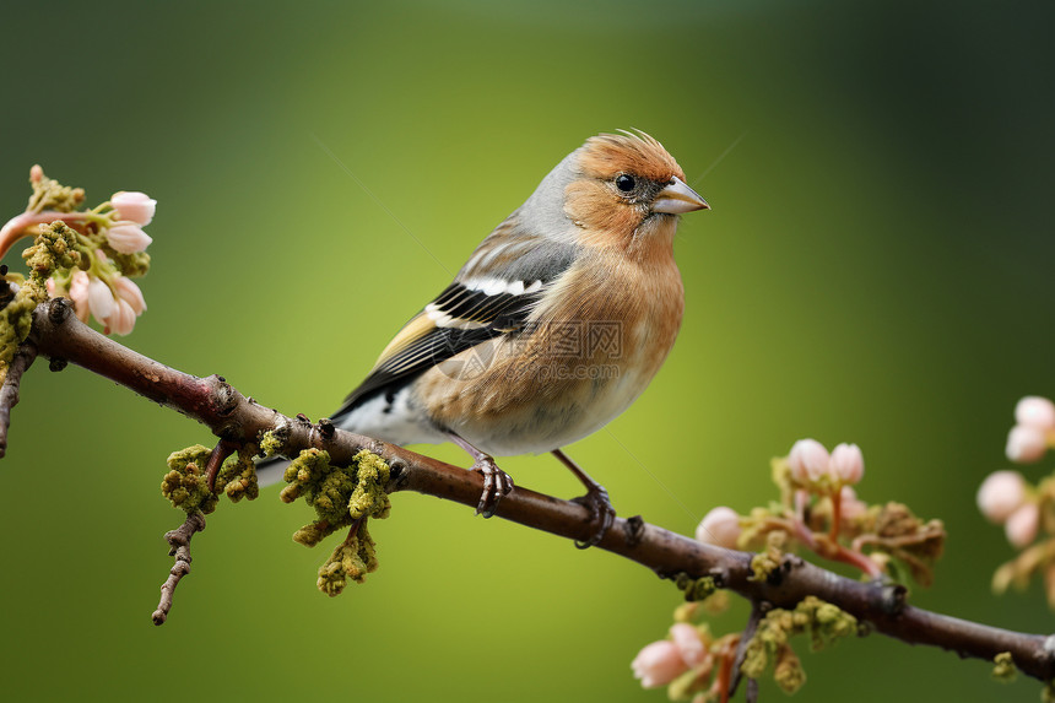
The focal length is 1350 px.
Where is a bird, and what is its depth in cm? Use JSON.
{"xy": [544, 322], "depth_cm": 30.0}
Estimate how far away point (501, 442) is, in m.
0.302
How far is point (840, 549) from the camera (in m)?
0.275
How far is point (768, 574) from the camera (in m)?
0.272
